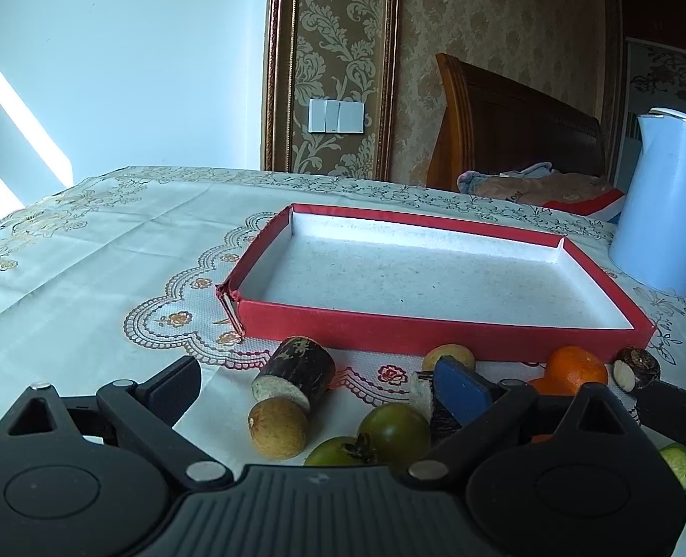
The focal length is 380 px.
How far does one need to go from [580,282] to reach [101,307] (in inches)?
17.53

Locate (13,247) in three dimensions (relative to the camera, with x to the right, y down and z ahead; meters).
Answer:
(-0.385, -0.033, 0.320)

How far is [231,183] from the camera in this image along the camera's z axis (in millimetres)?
588

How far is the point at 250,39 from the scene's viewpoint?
77.6 cm

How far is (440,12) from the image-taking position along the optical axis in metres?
1.065

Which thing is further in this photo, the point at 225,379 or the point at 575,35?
the point at 575,35

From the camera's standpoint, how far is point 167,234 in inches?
15.10

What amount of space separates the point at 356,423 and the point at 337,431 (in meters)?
0.012

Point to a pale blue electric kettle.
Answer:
[667,200]

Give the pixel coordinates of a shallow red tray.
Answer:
[439,329]

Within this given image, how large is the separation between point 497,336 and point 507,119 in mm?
1413

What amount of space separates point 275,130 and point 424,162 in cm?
61.6

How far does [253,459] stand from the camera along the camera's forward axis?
6.28 inches

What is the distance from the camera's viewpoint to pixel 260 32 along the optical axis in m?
0.761

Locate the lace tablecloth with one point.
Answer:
(69, 255)

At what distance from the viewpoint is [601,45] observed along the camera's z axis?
1.851 m

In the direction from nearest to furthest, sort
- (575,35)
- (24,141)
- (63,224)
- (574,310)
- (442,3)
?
(574,310) → (63,224) → (24,141) → (442,3) → (575,35)

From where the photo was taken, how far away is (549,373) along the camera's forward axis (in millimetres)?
205

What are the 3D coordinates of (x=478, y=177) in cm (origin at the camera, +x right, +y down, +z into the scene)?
(45.3, -32.9, 117.3)

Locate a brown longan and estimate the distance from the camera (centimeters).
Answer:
[277,429], 15.6 centimeters

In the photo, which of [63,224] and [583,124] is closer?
[63,224]
